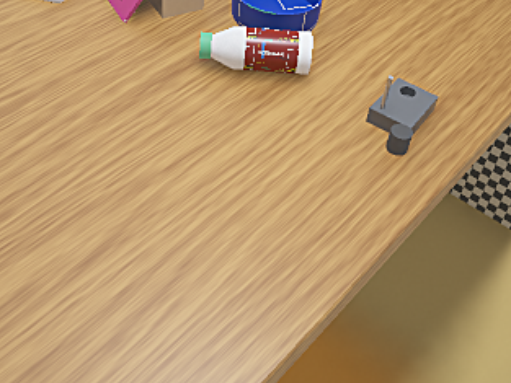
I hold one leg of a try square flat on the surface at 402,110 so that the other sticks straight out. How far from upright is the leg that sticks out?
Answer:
0°
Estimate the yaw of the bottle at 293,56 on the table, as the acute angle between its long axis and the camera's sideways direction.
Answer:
0°
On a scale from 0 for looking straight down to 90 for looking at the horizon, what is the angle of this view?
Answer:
42°
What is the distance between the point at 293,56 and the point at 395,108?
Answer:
5.0 inches
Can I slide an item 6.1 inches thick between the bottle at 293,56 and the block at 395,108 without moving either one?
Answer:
no
